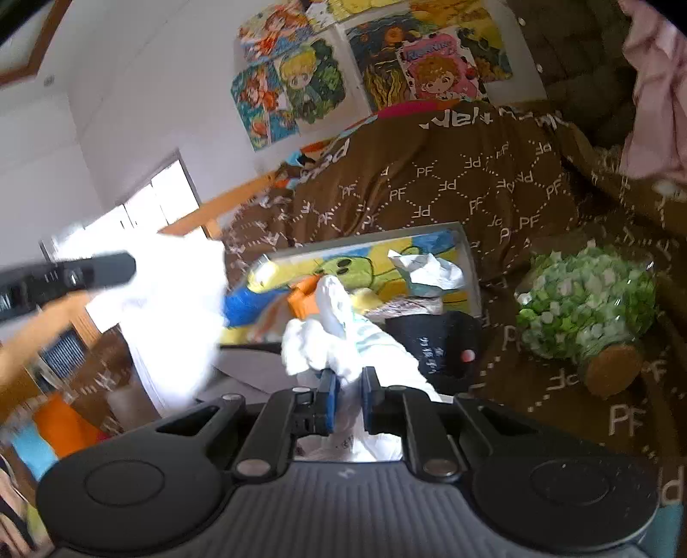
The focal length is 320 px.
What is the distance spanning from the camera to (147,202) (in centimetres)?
173.3

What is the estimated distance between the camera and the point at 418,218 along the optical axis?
0.529 m

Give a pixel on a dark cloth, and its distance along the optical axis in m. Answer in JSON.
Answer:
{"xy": [434, 341], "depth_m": 0.267}

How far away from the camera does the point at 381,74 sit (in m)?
0.910

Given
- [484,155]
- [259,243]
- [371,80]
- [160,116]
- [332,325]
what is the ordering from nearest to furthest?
[332,325] < [484,155] < [259,243] < [371,80] < [160,116]

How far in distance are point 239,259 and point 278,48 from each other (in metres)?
0.989

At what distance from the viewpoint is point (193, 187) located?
1.484 m

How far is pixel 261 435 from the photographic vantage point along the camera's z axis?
2.70 inches

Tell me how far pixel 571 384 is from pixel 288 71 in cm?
131.3

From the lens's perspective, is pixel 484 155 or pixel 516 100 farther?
pixel 516 100

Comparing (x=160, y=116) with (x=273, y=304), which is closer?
(x=273, y=304)

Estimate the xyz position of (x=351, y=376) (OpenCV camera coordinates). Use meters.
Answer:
(0.001, 0.031, 0.124)

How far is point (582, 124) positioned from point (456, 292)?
0.558 m

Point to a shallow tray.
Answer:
(390, 270)

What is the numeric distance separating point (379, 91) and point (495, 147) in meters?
0.665

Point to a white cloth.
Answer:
(343, 338)

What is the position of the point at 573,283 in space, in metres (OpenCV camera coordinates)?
(0.184, -0.012, 0.213)

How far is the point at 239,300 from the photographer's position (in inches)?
18.95

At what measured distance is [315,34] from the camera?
2.886 ft

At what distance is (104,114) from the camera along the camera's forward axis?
56.20 inches
